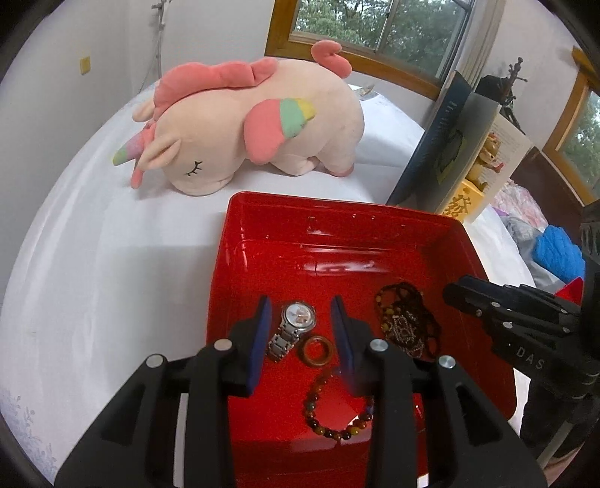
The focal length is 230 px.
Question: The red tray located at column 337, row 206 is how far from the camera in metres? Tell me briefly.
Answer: Somewhere near 0.204m.

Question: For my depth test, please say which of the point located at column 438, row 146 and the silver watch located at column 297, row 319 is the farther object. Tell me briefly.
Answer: Probably the point located at column 438, row 146.

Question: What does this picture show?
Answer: Black gripper fingers reach over a red tray holding a watch, a ring-shaped item and beaded jewellery, with a plush unicorn lying behind it on a white-covered table.

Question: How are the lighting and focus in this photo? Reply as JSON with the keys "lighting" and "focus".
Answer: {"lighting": "bright", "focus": "slightly soft"}

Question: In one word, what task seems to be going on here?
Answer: Picking

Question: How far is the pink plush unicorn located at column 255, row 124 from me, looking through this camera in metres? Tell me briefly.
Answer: Depth: 0.191m.

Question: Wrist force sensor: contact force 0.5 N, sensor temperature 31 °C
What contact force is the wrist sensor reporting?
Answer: 0.5 N

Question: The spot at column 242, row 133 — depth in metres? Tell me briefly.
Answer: 0.200m or so.

